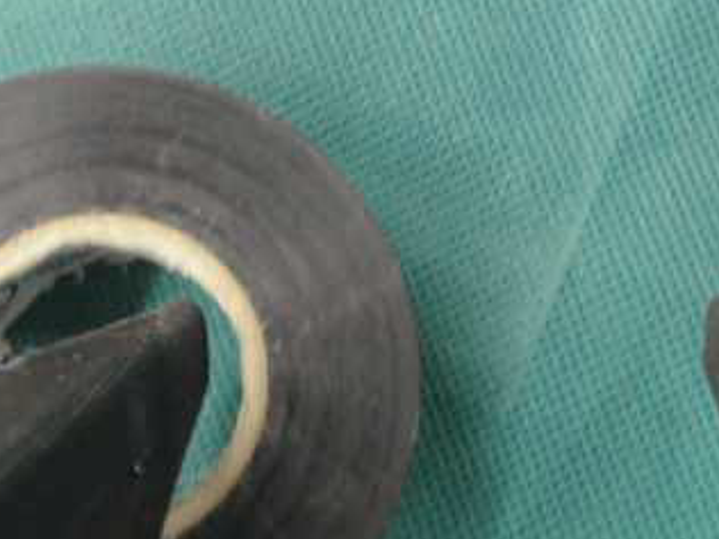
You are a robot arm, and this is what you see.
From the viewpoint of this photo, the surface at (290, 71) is nineteen centimetres away.
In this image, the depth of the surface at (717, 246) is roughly nineteen centimetres.
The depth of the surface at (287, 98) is nineteen centimetres.
